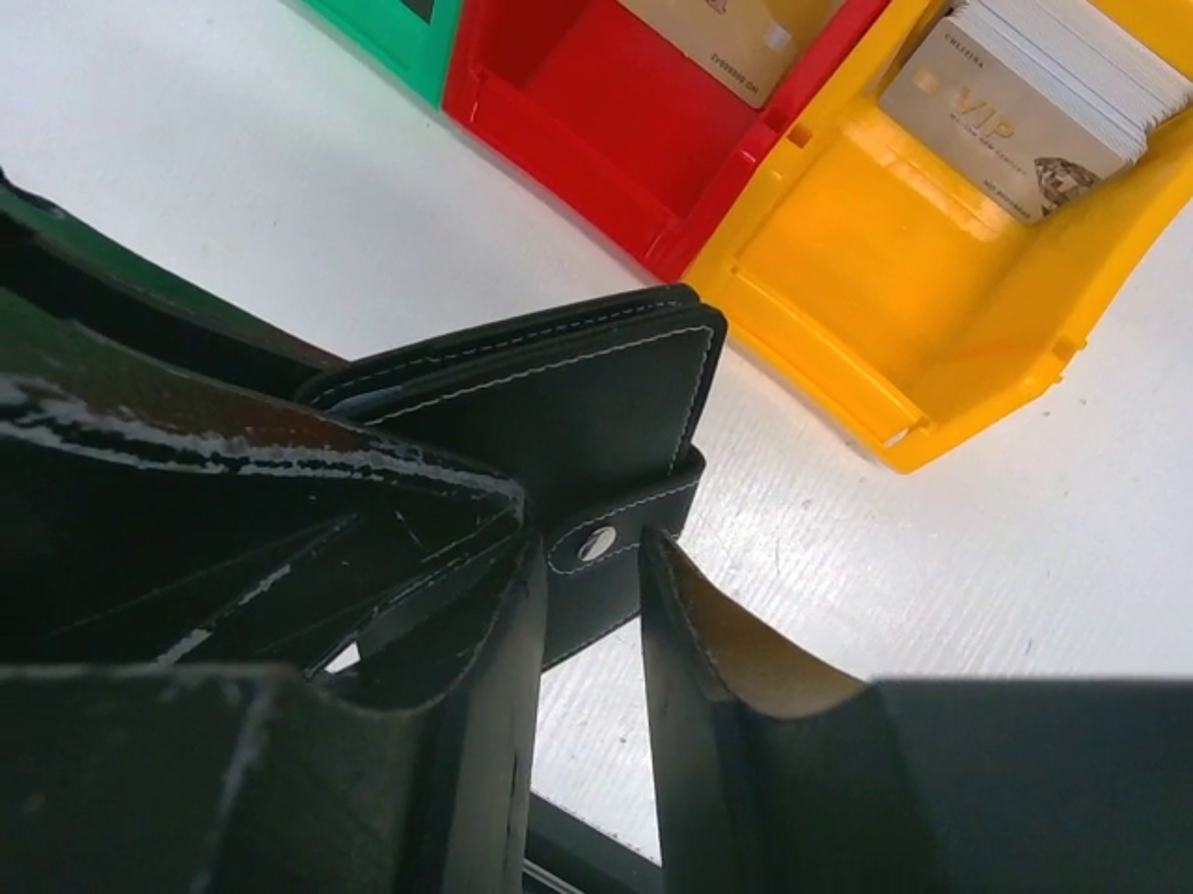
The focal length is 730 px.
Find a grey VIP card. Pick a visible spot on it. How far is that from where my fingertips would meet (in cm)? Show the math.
Where the fingertips would meet: pixel (591, 542), depth ≈ 14.9 cm
Grey VIP card: pixel (966, 107), depth ≈ 28.2 cm
Forward = object depth - fingertip depth = 28.2 - 14.9 = 13.3 cm
Right of the fingertips ≈ 14.5 cm
Down from the fingertips ≈ -15.4 cm
Total distance = √(forward² + right² + down²) = √(13.3² + 14.5² + (-15.4)²) = 25.0 cm
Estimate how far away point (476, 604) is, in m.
0.101
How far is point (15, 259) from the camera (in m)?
0.078
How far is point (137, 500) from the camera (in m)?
0.079
